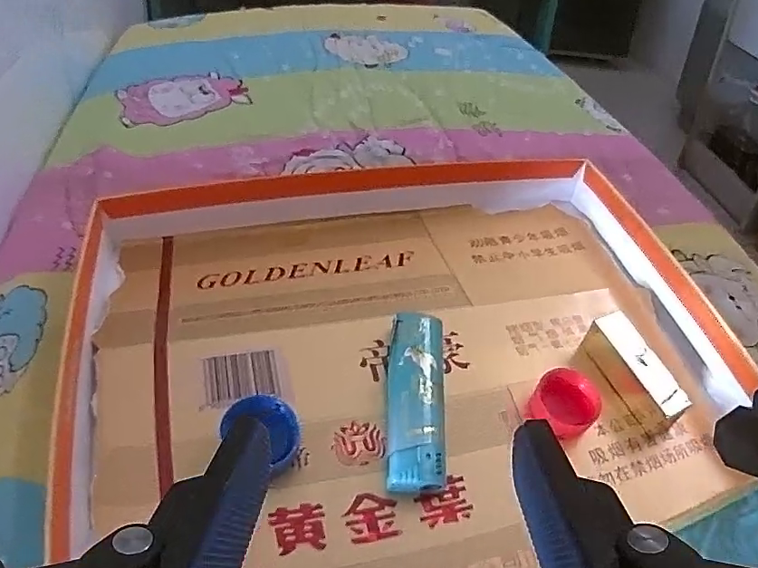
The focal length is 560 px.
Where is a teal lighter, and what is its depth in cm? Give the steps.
Location: (413, 399)
Endpoints: (384, 405), (444, 404)
Span in the image = √((444 − 384)² + (405 − 404)²) = 60 px
Actual span ≈ 2.4 cm
Distance from the camera = focal length × actual span ÷ span in the image = 560 × 2.4 ÷ 60 = 22.4 cm
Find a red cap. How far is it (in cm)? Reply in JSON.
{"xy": [564, 401], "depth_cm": 23.7}
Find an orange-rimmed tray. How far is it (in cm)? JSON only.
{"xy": [334, 181], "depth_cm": 30.7}
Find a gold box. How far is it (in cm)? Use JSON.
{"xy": [636, 367], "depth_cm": 23.8}
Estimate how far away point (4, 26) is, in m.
0.29
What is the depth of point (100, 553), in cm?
6.9
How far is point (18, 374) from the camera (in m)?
0.22
